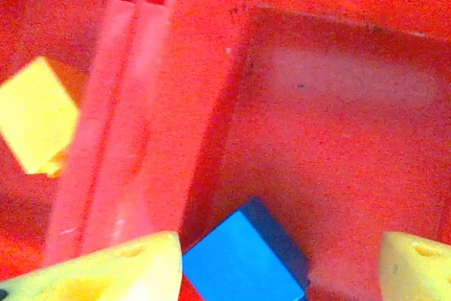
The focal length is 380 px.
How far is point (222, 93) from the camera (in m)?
0.153
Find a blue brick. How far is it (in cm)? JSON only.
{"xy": [244, 271], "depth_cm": 13.6}
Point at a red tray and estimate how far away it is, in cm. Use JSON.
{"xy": [164, 66], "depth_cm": 10.3}
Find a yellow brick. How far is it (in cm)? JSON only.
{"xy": [32, 115], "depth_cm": 15.4}
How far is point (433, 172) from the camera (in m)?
0.158
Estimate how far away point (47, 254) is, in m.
0.101
